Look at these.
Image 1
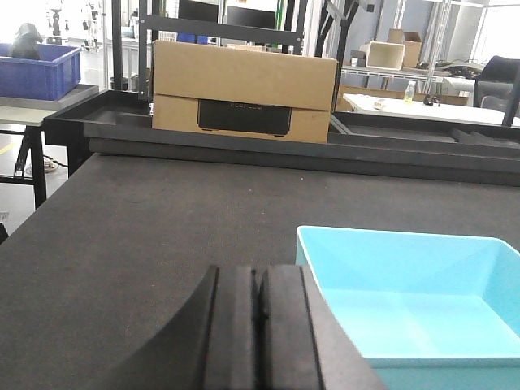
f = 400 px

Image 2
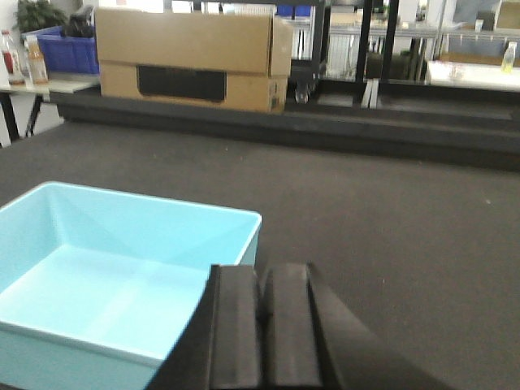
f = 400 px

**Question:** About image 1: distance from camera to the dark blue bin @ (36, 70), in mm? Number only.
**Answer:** 1367

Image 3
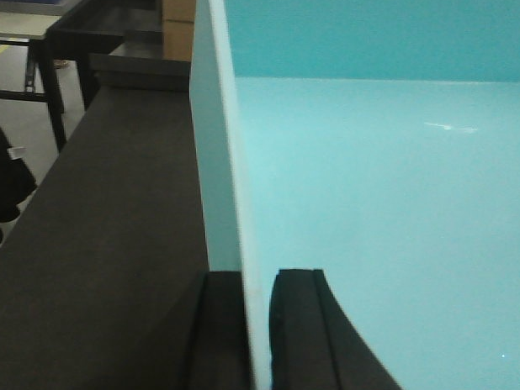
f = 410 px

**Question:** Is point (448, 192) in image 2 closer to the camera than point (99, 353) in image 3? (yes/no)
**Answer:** no

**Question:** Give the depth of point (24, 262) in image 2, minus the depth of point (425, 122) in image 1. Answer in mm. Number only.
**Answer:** -1034

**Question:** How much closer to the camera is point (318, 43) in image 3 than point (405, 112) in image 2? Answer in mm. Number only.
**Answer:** 912

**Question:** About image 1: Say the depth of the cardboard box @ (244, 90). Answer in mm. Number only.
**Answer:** 1023

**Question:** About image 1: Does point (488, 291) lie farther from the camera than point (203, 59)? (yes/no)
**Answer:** no

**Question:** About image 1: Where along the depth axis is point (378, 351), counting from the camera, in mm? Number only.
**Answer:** 477

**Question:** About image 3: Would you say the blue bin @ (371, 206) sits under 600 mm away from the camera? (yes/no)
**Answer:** yes

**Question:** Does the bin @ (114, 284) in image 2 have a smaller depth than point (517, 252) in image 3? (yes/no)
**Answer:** no

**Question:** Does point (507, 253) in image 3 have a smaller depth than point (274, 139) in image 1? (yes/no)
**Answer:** yes

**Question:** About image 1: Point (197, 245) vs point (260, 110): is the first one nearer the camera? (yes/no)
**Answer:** yes

